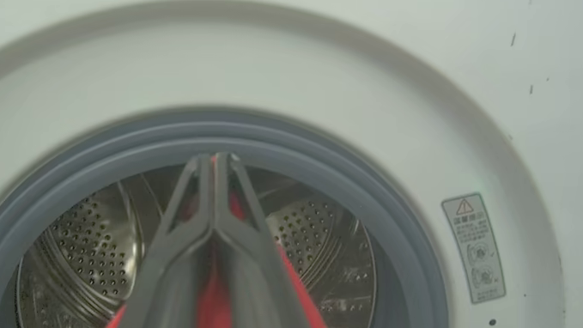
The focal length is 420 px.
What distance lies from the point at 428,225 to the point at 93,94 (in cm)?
22.8

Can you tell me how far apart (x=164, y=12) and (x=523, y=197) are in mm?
247

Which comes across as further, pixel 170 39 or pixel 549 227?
pixel 549 227

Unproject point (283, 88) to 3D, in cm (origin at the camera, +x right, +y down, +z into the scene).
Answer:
(-0.5, -4.5, 24.9)

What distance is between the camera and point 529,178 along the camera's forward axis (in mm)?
282

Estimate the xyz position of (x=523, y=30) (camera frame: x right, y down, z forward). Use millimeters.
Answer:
(132, -77, 259)

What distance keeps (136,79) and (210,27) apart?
0.170 feet

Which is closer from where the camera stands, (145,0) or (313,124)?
(145,0)

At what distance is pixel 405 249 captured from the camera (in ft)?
0.963

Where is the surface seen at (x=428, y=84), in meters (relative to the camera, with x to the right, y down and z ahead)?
(0.078, -0.046, 0.257)

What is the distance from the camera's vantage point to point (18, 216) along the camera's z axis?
23.0 cm

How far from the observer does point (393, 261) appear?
292mm

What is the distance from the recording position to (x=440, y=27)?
247 millimetres

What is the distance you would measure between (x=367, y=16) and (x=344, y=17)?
13 mm

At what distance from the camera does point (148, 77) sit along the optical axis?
0.230 m

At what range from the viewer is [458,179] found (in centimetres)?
29.0

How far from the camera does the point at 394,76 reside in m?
0.257

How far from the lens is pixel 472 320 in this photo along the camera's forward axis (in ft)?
1.057

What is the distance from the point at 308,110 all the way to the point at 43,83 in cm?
15.5

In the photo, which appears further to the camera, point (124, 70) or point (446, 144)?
point (446, 144)

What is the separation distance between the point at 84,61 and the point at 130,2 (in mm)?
45
